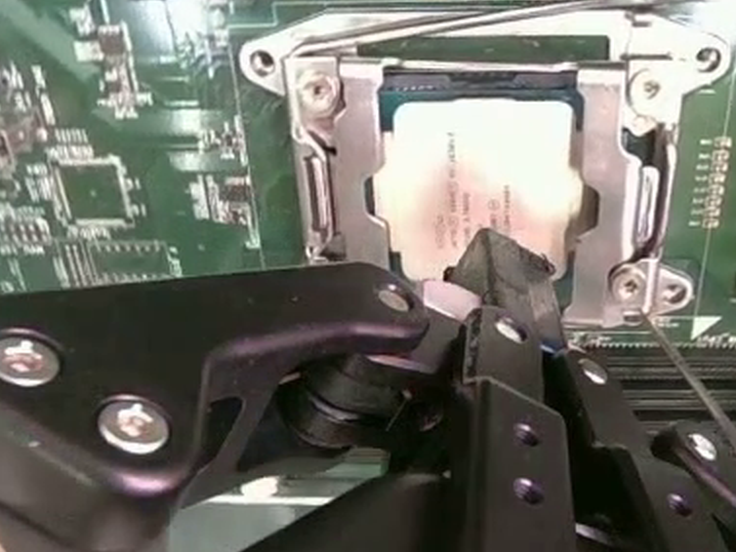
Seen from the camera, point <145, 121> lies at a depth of 18.3 centimeters.
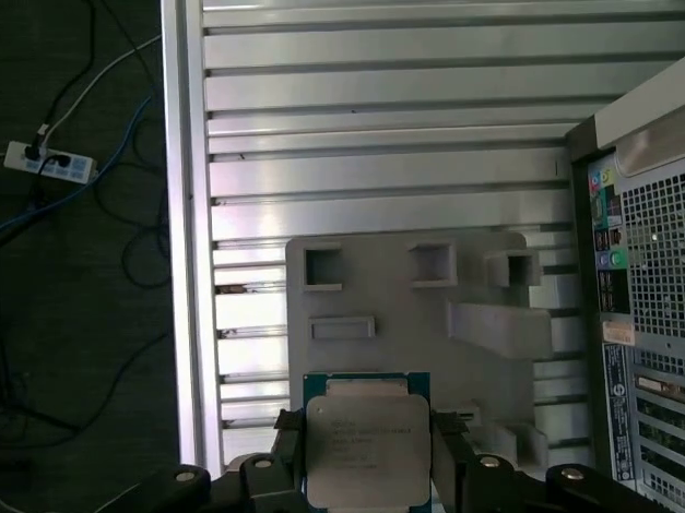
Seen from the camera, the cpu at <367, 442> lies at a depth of 14.0 centimeters.
